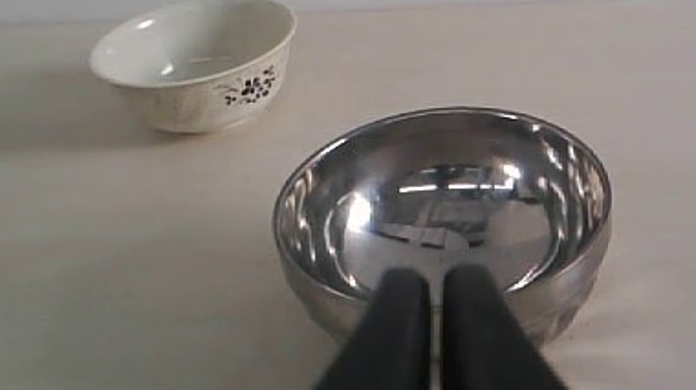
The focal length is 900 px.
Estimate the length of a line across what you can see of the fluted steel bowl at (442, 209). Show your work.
True span ≈ 13.3 cm
Opposite edges: (271, 221), (610, 228)
Span in the image = √((610 − 271)² + (228 − 221)²) = 339 px
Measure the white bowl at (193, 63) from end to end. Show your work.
True span ≈ 11.1 cm
Opposite edges: (98, 76), (288, 59)
Span in the image = √((288 − 98)² + (76 − 59)²) = 191 px
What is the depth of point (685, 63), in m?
0.596
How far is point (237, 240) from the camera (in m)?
0.467
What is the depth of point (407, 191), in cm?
41.1
